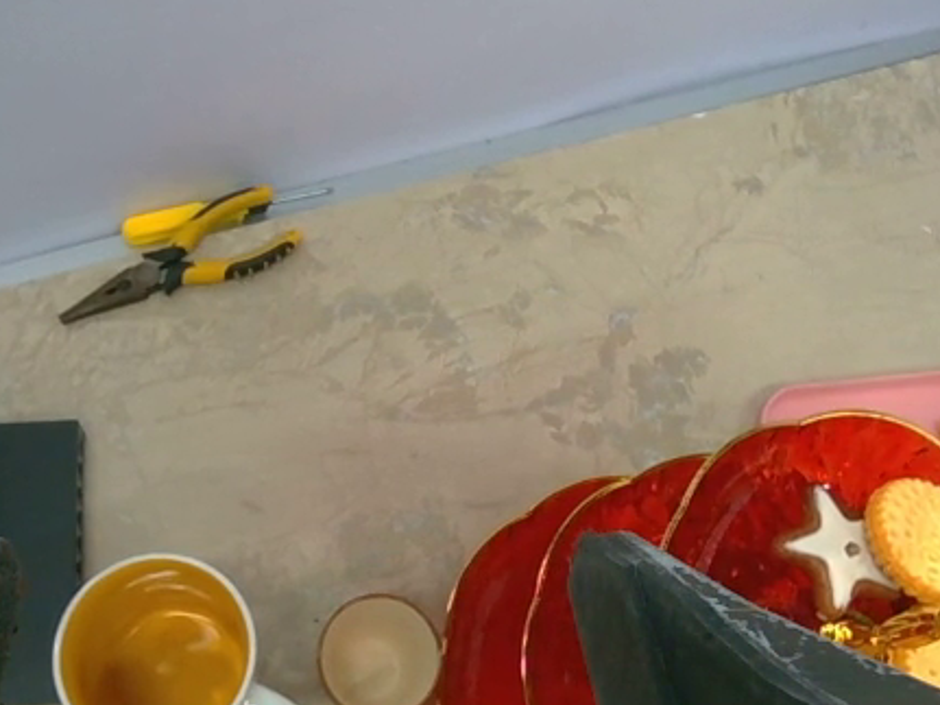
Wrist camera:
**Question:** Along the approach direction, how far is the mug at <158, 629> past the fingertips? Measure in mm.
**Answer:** Roughly 153 mm ahead of the tips.

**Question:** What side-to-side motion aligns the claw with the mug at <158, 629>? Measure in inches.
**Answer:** About 3.8 in left, I think.

